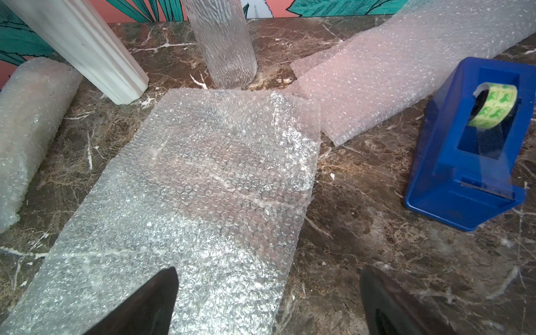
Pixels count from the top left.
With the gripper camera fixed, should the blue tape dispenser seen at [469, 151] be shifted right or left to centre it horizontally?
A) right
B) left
B
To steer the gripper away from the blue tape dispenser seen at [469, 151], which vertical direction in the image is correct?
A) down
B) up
A
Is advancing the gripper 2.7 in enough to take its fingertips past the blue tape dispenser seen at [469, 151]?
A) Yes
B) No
B
